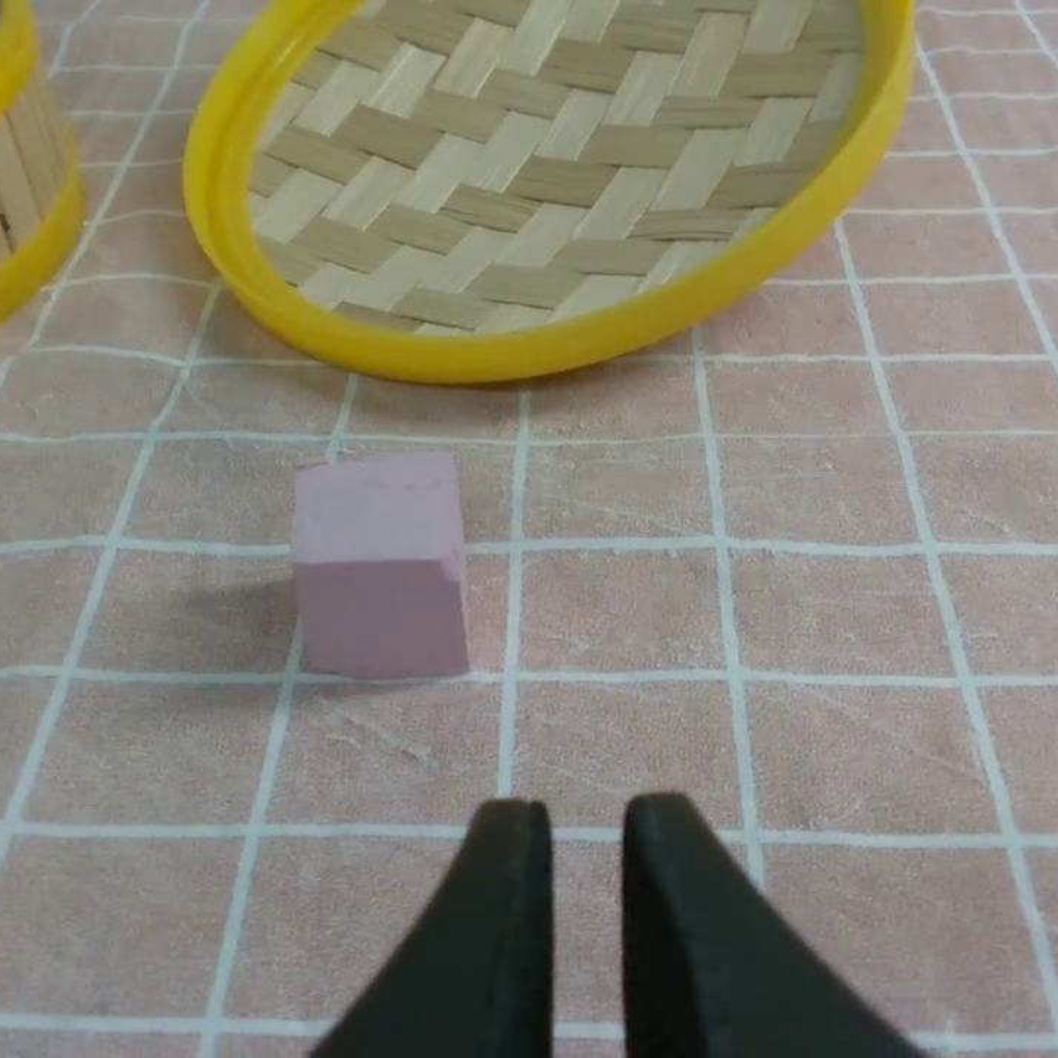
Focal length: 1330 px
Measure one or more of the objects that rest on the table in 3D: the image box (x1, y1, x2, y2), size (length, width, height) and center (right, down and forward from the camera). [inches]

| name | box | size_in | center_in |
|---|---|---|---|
| pink block | [291, 453, 470, 679] | [1.4, 1.3, 1.4] | [-1.2, 0.4, 11.4] |

